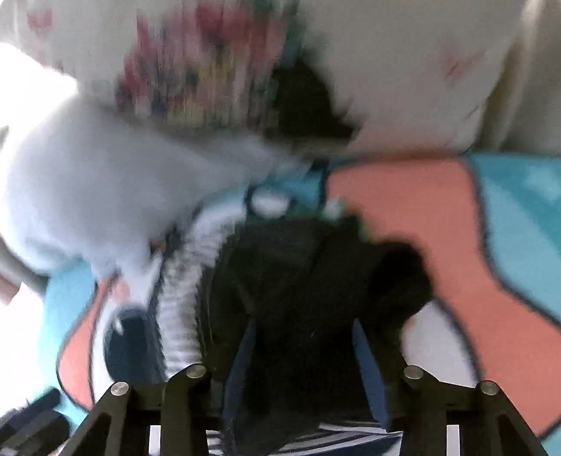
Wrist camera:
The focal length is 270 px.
Query: Compute the depth of point (263, 107) in camera coordinates. Answer in centimeters. A rough figure will do.
Result: 13 centimetres
Query: Tell me the distance from the viewpoint to point (282, 109). Answer in centimeters. A rough figure will do.
Result: 13 centimetres
Query: Which has the larger distance to the camera, point (221, 310) or point (233, 212)?
Result: point (233, 212)
Query: If you measured straight from point (268, 167) to point (221, 310) with a ruler, what would you get, in centimeters? A rough figure will do.
Result: 14 centimetres
Query: Tell me the distance from the viewpoint to point (387, 68). Answer in centimeters. A rough figure will do.
Result: 10 centimetres
Query: For this image, determine the depth of point (105, 301). Answer in centimeters. A rough figure will do.
Result: 25 centimetres
Query: How far is point (268, 167) from where the picture was taken, in centimeters? A rough figure will do.
Result: 24 centimetres
